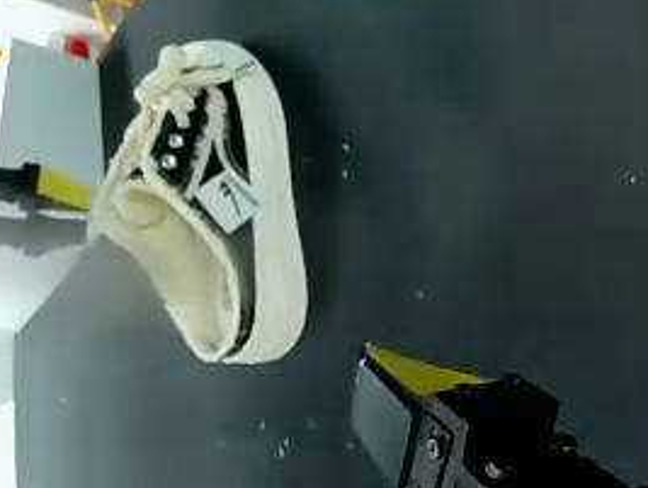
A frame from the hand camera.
(1) What's the depth of the spot at x=355, y=183 in this frame? Use centimeters.
Solution: 31.1
(2) What's the camera depth reading for the spot at x=30, y=479? Use centimeters.
Solution: 61.7
(3) How far does the spot at x=319, y=418 lie from the point of view of this shot? Use centimeters.
Solution: 29.9
(4) Which of the spot at x=404, y=375 or the spot at x=64, y=251 is the shorter distance from the camera?
Solution: spot at x=404, y=375
(5) From where the camera is, is the spot at x=447, y=292 the more distant one compared to the spot at x=78, y=78? Return a boolean.
Solution: false
(6) How far does the spot at x=30, y=479 sit from the spot at x=319, y=418? Use centimeters.
Solution: 57.8
